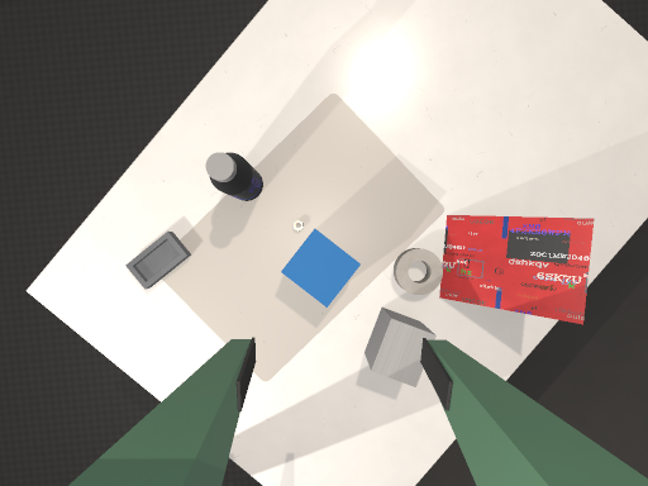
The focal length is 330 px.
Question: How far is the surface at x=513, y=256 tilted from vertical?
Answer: 50°

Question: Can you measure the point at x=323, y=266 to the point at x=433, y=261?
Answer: 6.4 in

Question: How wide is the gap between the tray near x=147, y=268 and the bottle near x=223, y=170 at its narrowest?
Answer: 4.0 in

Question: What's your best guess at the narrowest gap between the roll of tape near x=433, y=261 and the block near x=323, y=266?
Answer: 2.2 in

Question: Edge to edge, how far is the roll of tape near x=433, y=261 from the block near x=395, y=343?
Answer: 1.4 in

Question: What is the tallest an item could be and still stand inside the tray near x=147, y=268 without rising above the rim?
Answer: 0.3 in

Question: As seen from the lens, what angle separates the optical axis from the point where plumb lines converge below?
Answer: 2°

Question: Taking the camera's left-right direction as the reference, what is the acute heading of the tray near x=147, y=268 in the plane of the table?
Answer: 39°

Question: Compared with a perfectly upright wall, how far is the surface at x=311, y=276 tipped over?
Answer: 90°

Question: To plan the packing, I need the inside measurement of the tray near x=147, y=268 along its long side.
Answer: 2.5 in

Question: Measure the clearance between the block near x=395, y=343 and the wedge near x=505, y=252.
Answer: 1.8 in

